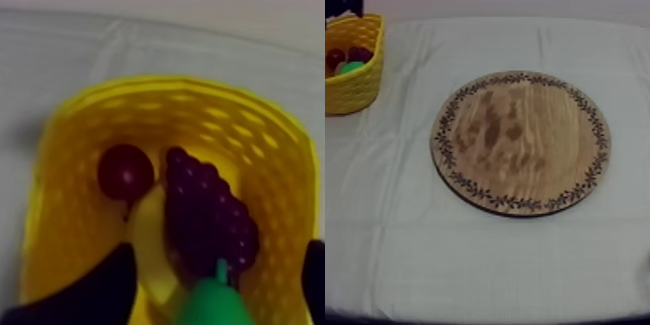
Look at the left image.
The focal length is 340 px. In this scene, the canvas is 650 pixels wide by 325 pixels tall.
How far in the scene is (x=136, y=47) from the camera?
373 mm

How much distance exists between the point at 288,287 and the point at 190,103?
6.22 inches

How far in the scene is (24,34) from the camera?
39.5cm

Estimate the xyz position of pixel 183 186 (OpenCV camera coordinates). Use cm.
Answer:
(1.7, 1.9, 26.9)

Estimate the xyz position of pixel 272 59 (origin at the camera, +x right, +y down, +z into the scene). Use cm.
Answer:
(12.4, -12.0, 35.7)

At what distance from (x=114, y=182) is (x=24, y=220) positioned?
122 millimetres

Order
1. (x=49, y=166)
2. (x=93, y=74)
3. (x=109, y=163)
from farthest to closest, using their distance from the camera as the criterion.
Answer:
(x=93, y=74)
(x=109, y=163)
(x=49, y=166)

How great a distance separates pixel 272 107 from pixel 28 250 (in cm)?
20.0

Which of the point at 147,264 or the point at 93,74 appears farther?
the point at 93,74

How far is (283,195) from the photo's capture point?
9.74 inches

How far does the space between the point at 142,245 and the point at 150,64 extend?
19.9cm

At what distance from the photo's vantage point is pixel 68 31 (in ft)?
1.268

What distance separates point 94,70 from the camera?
36.9 cm

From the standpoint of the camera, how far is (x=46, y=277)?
0.721ft

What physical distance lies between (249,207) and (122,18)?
27.0 centimetres

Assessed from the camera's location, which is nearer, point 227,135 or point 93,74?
point 227,135

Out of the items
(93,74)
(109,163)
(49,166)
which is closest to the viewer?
(49,166)

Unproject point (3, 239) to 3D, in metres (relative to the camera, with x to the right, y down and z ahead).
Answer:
(-0.177, 0.083, 0.331)

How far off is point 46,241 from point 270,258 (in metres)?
0.169

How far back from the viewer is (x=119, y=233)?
30.2 cm

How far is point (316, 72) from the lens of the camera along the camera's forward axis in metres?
0.351

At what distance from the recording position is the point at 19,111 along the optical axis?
366 millimetres
